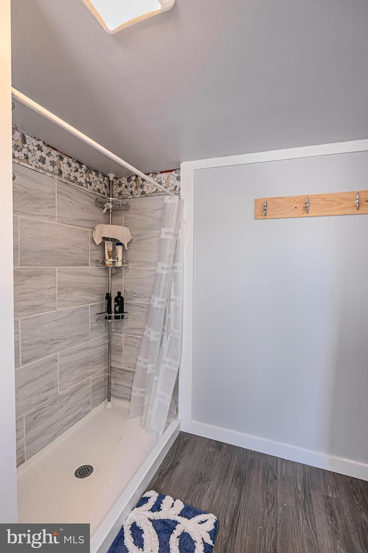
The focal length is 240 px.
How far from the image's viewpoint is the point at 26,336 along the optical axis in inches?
57.2

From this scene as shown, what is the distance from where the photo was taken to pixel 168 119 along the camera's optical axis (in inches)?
50.2

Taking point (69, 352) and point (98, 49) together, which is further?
point (69, 352)

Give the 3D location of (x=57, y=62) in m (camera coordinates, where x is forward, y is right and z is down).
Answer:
(0.92, -0.48, -0.82)

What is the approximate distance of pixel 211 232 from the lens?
1.79 meters

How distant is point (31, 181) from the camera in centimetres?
147

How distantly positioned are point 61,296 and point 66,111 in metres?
1.12

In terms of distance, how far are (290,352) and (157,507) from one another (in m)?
1.16

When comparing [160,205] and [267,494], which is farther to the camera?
[160,205]

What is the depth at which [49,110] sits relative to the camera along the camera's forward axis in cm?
123

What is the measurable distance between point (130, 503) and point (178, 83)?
2022mm

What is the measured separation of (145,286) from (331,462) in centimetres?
176

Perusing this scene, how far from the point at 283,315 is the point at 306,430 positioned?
768 mm

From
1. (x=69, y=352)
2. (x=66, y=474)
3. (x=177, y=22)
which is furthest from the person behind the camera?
(x=69, y=352)

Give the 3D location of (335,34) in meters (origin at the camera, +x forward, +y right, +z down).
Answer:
(0.80, 0.51, -0.81)

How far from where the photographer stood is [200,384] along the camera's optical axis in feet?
6.09

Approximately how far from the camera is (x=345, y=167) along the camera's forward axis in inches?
58.2

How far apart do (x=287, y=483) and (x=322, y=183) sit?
1854 mm

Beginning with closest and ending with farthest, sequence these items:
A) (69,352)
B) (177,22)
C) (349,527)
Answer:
(177,22), (349,527), (69,352)

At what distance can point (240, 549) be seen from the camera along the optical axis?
1105 mm

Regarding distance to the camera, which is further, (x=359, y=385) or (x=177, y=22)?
(x=359, y=385)

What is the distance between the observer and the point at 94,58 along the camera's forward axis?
0.90 metres

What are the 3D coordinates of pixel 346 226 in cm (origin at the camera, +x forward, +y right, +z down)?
(148, 100, -31)
